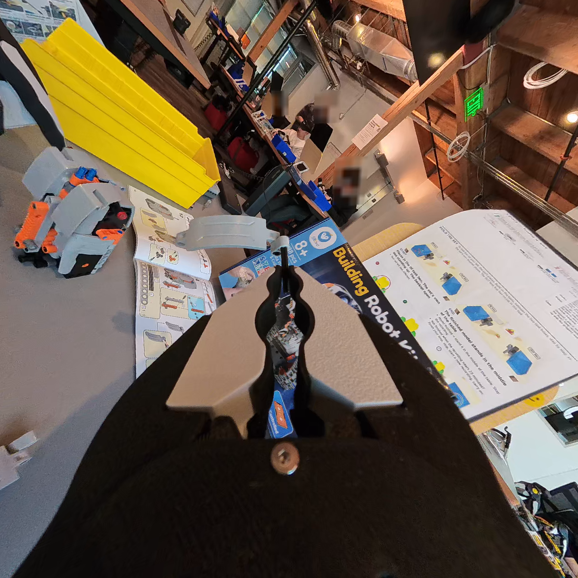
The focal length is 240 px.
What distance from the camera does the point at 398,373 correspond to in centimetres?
7.2

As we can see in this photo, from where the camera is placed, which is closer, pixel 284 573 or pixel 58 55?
pixel 284 573

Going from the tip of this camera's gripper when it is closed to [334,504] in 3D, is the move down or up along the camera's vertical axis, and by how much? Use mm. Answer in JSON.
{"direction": "down", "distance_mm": 52}

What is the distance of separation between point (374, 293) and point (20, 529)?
38.2 cm

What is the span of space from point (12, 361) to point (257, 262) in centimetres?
30.1

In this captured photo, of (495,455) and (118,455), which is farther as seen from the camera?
(495,455)

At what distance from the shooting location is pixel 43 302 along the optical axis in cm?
23.2

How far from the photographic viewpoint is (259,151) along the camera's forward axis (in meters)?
3.828

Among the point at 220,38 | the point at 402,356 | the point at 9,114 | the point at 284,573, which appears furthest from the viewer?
the point at 220,38

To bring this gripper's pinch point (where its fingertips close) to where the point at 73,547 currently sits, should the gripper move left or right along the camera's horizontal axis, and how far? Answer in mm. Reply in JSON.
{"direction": "left", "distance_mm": 34}

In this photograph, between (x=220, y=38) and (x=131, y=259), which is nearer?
(x=131, y=259)

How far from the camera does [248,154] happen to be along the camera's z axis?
146.52 inches

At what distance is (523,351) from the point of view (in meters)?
0.332

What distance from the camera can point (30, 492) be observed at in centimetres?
16.2

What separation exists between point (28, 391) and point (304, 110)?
3.936 m

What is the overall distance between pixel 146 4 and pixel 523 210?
6610mm

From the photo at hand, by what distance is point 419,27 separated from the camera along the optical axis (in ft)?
7.948

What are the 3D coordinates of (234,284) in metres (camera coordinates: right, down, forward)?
(-0.093, -0.008, 0.414)

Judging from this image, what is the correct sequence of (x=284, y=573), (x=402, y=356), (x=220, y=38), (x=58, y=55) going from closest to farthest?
1. (x=284, y=573)
2. (x=402, y=356)
3. (x=58, y=55)
4. (x=220, y=38)

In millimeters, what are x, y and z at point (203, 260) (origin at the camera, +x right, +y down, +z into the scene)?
(-153, -51, 431)

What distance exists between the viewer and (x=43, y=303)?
0.758ft

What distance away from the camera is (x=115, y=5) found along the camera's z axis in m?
1.064

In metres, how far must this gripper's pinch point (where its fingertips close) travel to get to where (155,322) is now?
0.232

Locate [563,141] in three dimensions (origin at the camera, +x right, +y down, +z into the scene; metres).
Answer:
(3.448, -1.850, 3.044)

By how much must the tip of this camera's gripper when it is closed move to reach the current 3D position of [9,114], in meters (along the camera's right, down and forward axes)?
(-0.273, -0.159, 0.085)

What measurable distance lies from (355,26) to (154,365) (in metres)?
6.472

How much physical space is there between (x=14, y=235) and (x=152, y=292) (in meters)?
0.137
